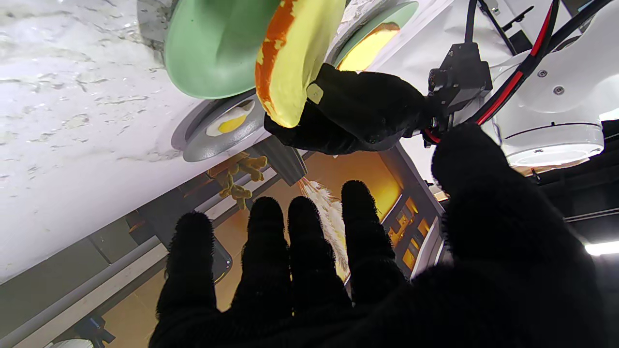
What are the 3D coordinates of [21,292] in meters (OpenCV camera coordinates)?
(-0.430, 0.177, 0.382)

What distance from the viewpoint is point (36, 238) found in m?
0.309

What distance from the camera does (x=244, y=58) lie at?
9.21 inches

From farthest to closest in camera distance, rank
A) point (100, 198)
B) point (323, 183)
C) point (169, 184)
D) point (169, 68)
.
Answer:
point (323, 183) → point (169, 184) → point (100, 198) → point (169, 68)

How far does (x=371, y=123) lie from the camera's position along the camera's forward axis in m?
0.223

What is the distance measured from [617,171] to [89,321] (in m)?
4.348

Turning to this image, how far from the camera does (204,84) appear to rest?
214 mm

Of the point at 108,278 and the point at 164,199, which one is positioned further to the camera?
the point at 164,199

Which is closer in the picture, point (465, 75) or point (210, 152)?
point (465, 75)

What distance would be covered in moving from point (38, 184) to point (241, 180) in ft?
1.499

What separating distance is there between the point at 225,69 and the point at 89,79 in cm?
9.6

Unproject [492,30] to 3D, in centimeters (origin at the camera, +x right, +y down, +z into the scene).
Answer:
(117.2, -92.4, 169.9)

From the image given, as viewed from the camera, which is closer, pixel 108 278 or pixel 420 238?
pixel 108 278

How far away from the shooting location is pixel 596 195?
287.6cm

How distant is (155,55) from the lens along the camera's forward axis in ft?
0.583

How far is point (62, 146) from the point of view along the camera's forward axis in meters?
0.197

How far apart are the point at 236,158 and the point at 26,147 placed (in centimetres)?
50.7

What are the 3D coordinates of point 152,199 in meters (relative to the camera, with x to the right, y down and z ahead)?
(-0.315, 0.054, 0.521)

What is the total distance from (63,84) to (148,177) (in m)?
0.263

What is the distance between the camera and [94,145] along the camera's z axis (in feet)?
0.730

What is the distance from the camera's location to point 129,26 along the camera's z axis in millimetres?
145

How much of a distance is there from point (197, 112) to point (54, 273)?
374 mm

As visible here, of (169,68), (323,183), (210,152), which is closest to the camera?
(169,68)
